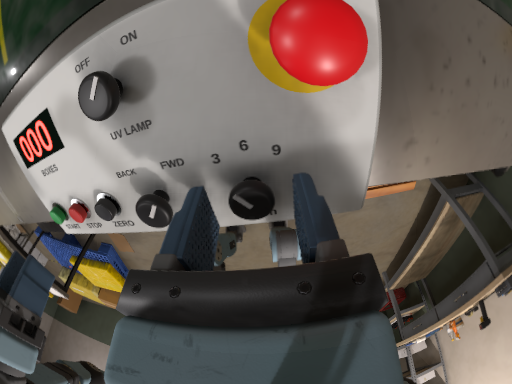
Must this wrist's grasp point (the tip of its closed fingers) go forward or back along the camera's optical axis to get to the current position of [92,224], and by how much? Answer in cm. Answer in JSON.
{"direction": "forward", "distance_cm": 5.0}

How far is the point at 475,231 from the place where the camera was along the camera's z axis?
26.69 inches

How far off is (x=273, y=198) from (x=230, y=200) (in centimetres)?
2.7

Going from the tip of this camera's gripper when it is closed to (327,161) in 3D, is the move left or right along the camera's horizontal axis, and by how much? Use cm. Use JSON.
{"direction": "right", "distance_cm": 5.1}

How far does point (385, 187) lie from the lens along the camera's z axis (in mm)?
614

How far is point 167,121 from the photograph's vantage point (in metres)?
0.115

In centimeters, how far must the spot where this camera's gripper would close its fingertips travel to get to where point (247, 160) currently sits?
2.8

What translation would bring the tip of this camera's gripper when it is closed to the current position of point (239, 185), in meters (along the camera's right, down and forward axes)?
(-0.008, -0.011, -0.007)

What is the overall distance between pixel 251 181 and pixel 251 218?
1.04 inches

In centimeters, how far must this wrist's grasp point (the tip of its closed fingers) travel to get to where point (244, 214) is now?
0.9

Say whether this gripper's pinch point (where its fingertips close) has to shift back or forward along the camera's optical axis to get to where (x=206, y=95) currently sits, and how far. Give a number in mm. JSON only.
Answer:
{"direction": "back", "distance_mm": 25}

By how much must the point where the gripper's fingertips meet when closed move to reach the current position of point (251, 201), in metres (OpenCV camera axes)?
(0.000, -0.001, -0.005)

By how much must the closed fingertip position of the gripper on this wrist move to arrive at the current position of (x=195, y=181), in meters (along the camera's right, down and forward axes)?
(-0.041, -0.015, 0.013)

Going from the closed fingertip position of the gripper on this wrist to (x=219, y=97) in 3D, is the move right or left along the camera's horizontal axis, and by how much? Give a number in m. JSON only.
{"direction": "left", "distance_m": 0.018}

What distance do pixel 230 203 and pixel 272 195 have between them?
0.087 ft

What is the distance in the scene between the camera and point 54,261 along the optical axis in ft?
7.193

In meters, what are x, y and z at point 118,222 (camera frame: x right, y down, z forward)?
(-0.140, 0.031, 0.176)

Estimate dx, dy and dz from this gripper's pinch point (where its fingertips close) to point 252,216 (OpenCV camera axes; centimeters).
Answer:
(0.0, 0.9, 0.3)

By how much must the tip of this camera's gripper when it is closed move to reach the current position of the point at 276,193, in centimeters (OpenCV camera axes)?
(1.7, -0.6, 2.0)

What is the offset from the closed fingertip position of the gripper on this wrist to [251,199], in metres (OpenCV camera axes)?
(0.000, -0.003, -0.006)
